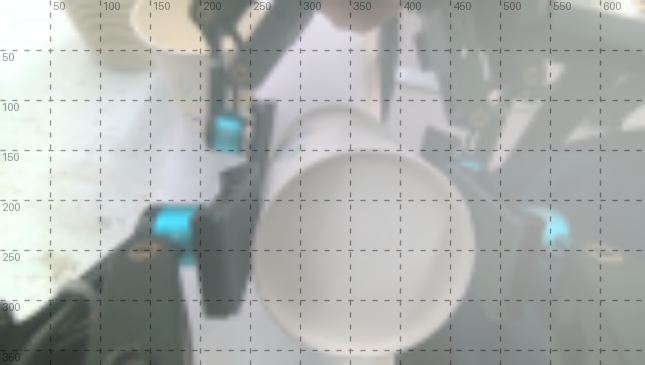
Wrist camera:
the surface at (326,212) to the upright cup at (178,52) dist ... 13.7 cm
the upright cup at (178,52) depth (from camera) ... 16.7 cm
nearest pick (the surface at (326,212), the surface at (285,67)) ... the surface at (326,212)
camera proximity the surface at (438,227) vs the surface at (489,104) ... the surface at (438,227)
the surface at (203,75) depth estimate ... 18.1 cm
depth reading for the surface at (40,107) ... 23.8 cm
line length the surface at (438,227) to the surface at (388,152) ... 2.2 cm
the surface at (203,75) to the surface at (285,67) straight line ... 12.2 cm
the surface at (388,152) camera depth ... 7.3 cm
